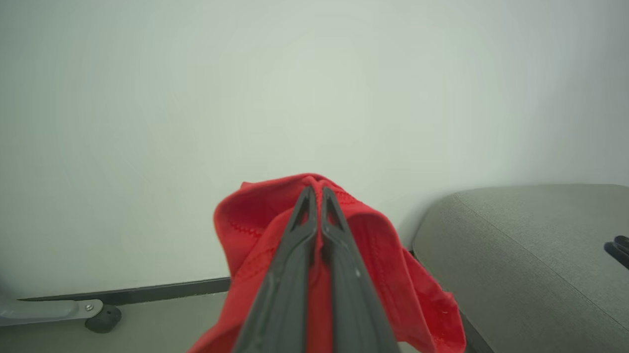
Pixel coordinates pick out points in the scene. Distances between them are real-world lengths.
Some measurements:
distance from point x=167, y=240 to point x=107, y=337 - 9.5 in.
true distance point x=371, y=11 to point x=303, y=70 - 6.2 in.
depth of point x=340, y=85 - 18.4 in.
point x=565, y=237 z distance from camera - 18.1 in.
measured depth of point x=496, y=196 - 23.9 in.
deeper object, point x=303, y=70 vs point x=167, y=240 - Point x=167, y=240.
